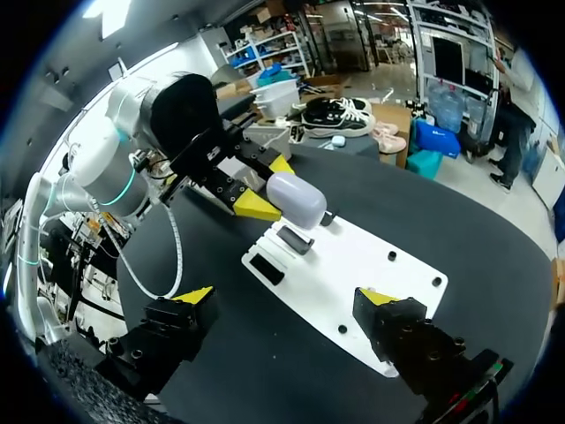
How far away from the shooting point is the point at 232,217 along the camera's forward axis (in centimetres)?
39.2

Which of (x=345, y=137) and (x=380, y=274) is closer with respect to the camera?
(x=380, y=274)

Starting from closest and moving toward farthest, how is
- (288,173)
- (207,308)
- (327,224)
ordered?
(207,308)
(288,173)
(327,224)

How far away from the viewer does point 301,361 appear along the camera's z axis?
19.5cm

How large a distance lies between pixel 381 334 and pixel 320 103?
2.634 feet

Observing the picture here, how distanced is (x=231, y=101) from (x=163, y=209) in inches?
48.89

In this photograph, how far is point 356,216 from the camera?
30.1 cm

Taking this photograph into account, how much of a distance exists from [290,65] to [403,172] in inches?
141.01

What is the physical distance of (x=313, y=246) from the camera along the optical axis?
0.932ft

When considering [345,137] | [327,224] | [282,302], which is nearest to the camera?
[282,302]

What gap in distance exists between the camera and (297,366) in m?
0.193

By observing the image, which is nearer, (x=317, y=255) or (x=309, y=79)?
(x=317, y=255)

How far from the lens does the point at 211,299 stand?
88mm

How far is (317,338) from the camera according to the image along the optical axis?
0.209 meters

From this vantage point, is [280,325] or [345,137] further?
[345,137]

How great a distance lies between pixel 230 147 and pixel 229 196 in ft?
0.193

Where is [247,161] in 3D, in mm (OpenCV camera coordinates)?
(-37, -58, 169)

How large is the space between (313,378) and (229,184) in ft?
0.823

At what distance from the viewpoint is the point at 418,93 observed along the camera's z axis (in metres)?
1.910

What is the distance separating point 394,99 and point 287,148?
9.253 ft

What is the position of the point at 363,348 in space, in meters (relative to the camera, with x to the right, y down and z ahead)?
(0.095, 0.156, 0.177)

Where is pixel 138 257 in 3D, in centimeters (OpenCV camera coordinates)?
(-45.8, 11.0, 43.5)

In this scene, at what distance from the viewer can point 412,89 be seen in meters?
2.131
